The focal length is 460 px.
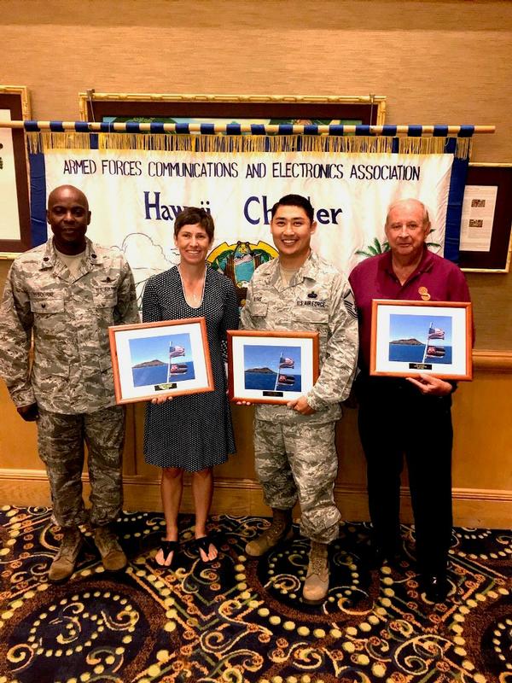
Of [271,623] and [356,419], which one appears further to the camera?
[356,419]

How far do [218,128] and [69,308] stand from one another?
108 cm

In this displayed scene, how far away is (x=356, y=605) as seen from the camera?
200 centimetres

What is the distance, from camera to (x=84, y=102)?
89.2 inches

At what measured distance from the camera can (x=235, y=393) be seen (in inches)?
78.5

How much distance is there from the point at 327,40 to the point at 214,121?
64cm

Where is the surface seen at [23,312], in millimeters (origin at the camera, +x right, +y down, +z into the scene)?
(-988, -125, 1971)

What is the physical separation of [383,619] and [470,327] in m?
1.26

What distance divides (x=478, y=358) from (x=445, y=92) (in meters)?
1.31

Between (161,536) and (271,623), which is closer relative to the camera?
(271,623)

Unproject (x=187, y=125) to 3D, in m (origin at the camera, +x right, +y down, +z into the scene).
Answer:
(-0.32, -1.00, 2.15)

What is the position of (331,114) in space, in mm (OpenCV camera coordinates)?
(365, -1095, 2242)

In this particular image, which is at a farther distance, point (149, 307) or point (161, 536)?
point (161, 536)

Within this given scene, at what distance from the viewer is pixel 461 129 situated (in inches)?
82.4

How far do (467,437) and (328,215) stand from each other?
1417mm

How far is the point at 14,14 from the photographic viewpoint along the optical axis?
2.22 metres

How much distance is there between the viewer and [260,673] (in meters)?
1.69

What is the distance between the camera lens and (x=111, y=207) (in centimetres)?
234

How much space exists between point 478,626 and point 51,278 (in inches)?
89.1

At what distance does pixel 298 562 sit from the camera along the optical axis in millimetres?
2260

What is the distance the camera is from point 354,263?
2.34m
